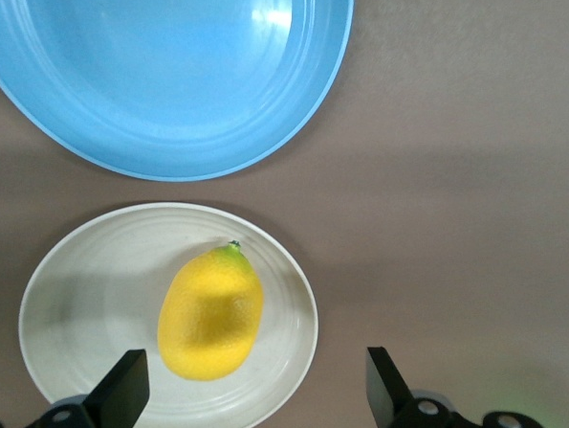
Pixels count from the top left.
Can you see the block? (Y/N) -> N
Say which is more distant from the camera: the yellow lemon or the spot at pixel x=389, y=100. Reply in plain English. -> The spot at pixel x=389, y=100 is further.
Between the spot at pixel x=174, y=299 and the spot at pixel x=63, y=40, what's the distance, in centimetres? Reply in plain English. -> The distance is about 15cm.
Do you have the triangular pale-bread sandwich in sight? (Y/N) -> N
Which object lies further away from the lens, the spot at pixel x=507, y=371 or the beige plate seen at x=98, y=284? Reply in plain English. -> The farther one is the spot at pixel x=507, y=371.
